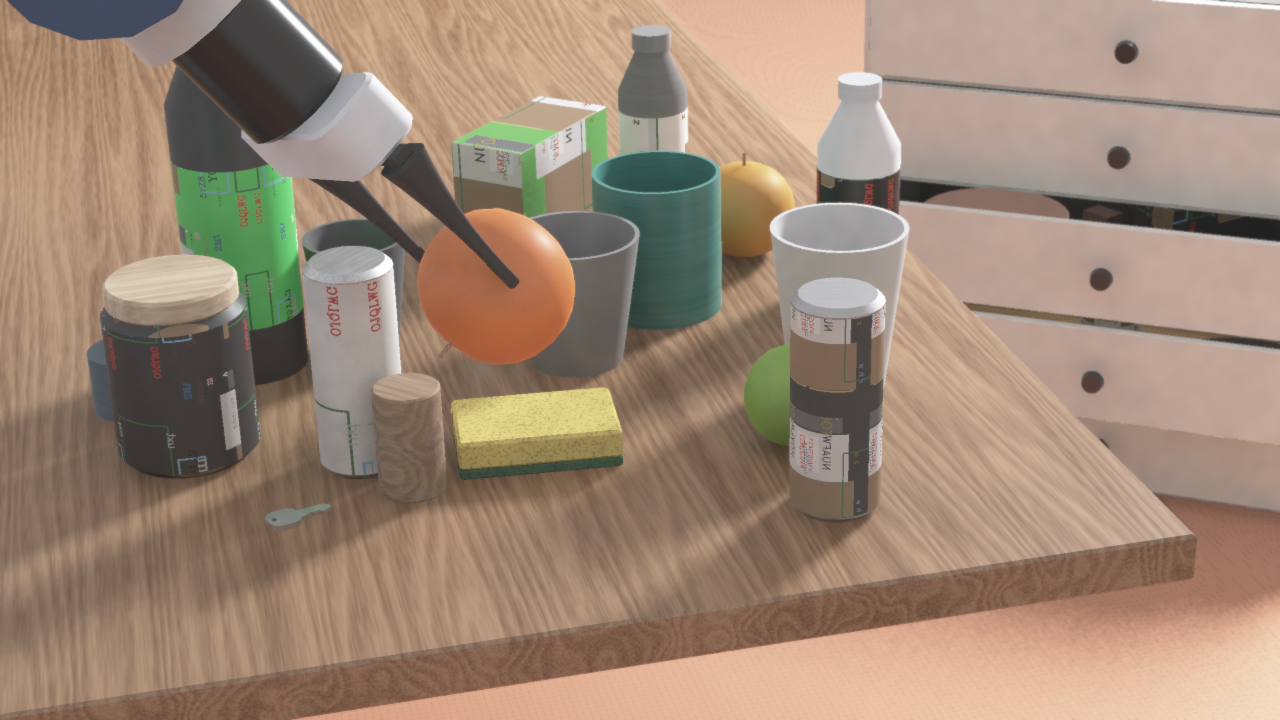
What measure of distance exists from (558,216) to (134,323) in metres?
0.317

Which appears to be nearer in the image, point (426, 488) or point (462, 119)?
point (426, 488)

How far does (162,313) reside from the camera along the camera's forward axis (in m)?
1.265

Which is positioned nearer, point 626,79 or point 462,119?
point 626,79

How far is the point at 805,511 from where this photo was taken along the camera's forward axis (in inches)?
48.99

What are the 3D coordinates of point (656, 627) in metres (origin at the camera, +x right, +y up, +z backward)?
(0.009, -0.143, -1.156)

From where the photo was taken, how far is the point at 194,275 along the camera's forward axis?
1302 mm

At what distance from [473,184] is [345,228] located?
189 mm

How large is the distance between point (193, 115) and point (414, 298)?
0.260 metres

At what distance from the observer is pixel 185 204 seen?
1390mm

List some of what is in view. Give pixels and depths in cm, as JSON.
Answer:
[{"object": "key", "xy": [293, 516], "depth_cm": 125.9}, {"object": "mug", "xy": [667, 233], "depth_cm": 147.1}]

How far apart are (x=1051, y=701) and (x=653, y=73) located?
0.990 meters

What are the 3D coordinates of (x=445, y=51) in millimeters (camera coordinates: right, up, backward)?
(-192, 305, -2135)

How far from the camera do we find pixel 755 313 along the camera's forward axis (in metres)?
1.522

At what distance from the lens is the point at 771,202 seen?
158.1 centimetres

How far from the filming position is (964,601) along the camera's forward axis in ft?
3.934

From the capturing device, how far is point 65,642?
1.145m

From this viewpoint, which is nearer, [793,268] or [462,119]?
[793,268]
